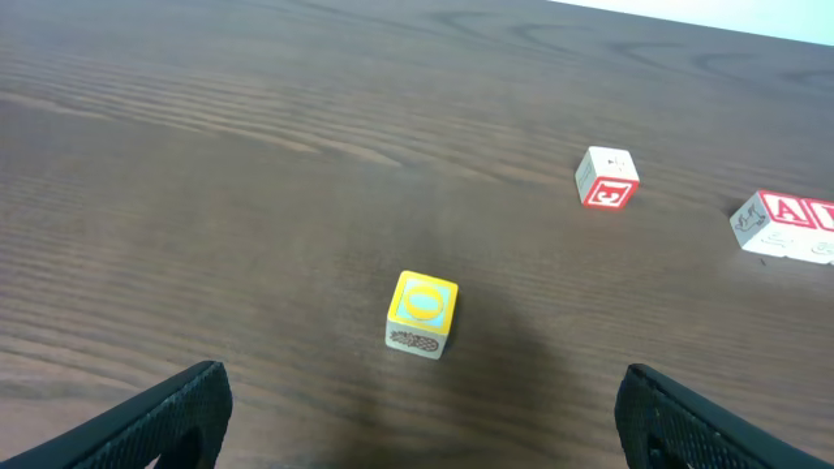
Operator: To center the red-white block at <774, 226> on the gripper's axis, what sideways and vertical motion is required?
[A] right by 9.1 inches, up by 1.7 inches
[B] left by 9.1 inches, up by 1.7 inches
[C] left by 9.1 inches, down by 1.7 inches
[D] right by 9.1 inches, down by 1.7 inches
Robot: D
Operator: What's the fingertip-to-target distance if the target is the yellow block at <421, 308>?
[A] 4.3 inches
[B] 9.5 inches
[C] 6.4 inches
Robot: A
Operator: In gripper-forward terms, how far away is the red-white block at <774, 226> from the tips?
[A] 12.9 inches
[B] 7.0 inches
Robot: B
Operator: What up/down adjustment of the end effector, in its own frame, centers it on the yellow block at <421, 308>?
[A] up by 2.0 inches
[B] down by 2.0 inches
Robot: B
